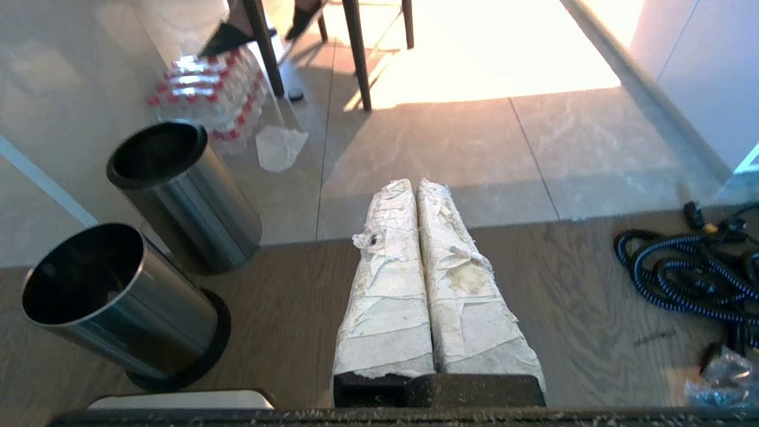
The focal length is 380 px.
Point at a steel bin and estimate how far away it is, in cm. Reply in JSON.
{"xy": [128, 322], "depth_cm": 60.3}
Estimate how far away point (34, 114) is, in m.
0.77
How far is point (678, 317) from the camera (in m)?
0.77
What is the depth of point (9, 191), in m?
1.22
